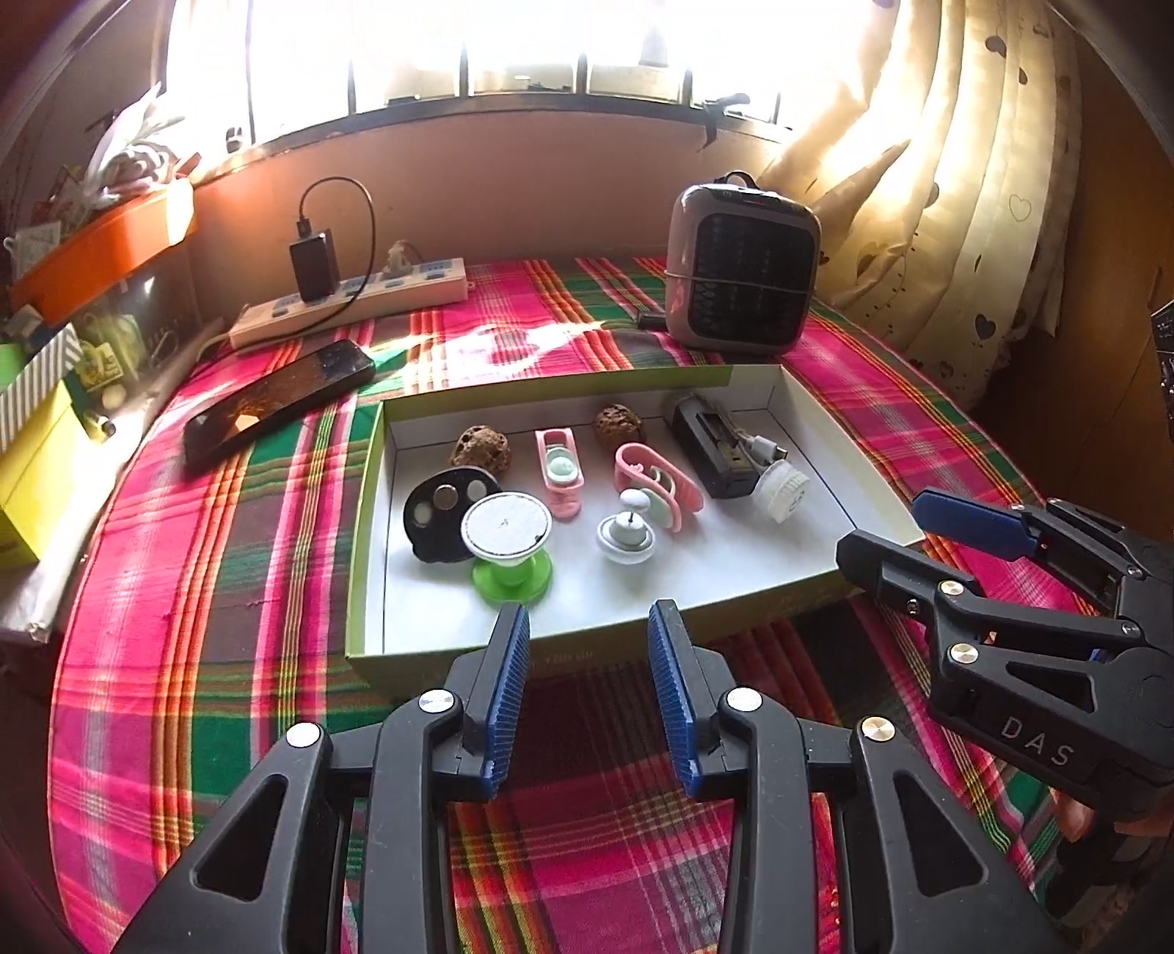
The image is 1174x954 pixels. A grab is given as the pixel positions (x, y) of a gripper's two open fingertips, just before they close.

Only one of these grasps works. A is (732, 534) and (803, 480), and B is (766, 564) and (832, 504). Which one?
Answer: A

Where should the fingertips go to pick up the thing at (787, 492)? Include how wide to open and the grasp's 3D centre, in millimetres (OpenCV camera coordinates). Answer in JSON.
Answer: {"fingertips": [[728, 473], [821, 535]], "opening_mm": 59, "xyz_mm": [95, 3, 216]}

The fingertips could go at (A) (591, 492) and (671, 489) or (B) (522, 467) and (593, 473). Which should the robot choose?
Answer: B

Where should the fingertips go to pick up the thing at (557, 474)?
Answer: [[519, 487], [599, 479]]

